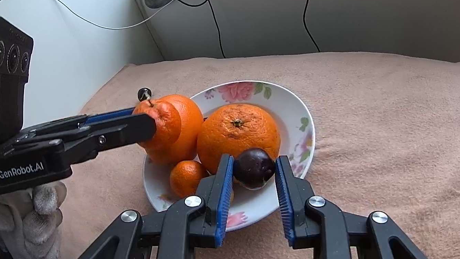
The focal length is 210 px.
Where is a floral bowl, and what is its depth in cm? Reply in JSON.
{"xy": [251, 206], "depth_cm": 15.3}
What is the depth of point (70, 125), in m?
0.129
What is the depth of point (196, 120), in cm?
19.5
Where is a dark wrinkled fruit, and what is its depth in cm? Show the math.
Position in the image: (253, 166)
Opposite edges: (239, 182), (267, 154)
Size in the image = √((267 − 239)² + (182 − 154)²) = 40 px
Physical size ≈ 2.3 cm
Depth = focal length × physical size ÷ size in the image = 210 × 2.3 ÷ 40 = 12.1 cm
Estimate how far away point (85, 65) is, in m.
0.414
